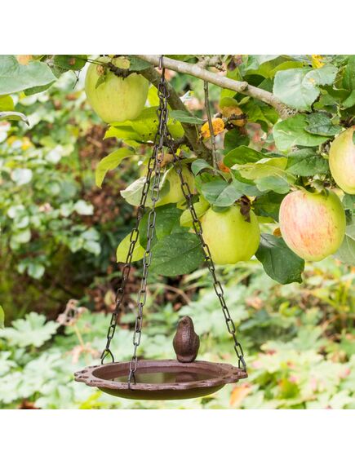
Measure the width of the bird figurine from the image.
Approximately 0.04 metres.
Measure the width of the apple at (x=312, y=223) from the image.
Approximately 0.08 metres.
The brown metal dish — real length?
Somewhere around 0.22 metres.
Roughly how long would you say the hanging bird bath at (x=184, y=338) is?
My estimate is 0.45 metres.
